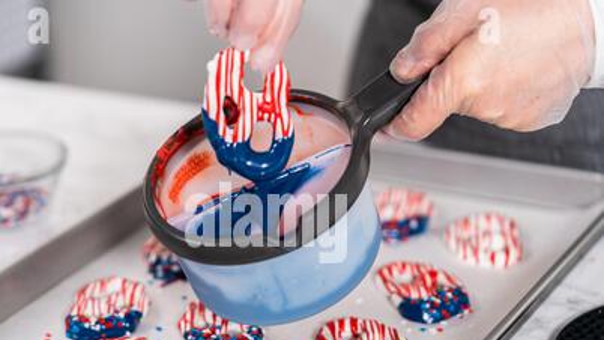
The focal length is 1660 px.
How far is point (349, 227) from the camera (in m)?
0.944
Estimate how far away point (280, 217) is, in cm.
95.3
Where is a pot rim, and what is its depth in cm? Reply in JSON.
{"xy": [308, 217], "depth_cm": 91.8}
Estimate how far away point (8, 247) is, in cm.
115.9
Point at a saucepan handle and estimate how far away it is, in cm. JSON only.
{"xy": [377, 104], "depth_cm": 97.8}
